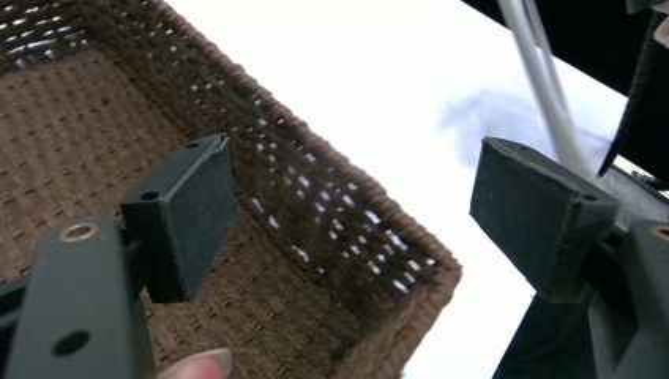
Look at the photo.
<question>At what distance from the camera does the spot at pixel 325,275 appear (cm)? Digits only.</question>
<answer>23.6</answer>
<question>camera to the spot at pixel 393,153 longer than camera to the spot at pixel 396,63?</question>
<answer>No.</answer>
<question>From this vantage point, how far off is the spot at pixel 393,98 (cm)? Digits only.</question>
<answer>38.7</answer>
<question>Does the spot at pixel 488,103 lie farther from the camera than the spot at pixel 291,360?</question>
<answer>Yes.</answer>
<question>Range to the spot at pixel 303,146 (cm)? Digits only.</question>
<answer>17.1</answer>
